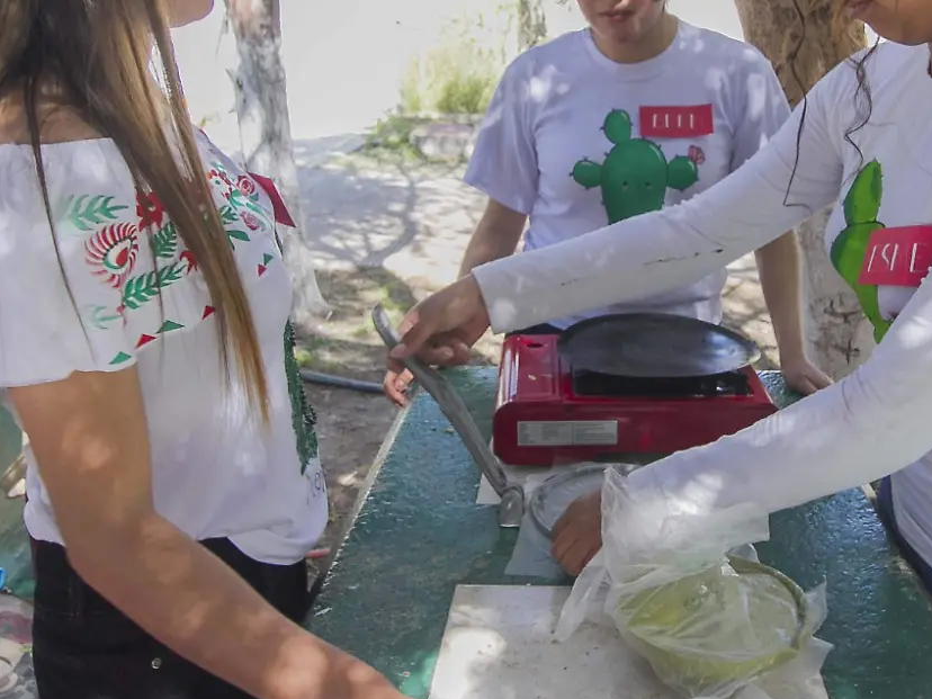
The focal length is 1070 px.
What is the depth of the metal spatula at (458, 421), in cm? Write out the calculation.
Edges: (378, 305), (519, 527)
Actual size ≈ 41.6 cm
Size in the image = √((519 - 378)² + (527 - 305)²) = 263 px
Distance from the camera = focal length · actual size / size in the image = 1070 · 41.6 / 263 = 169.2 cm
